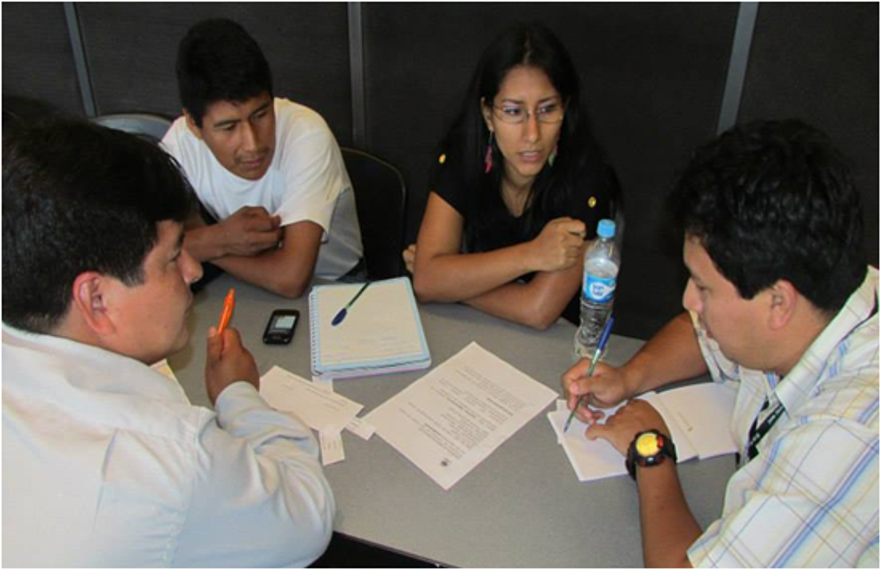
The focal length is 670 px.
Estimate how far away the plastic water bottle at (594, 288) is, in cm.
158.3
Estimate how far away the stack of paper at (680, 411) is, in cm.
133.5
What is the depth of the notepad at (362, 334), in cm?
158.0
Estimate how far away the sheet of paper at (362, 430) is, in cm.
134.3
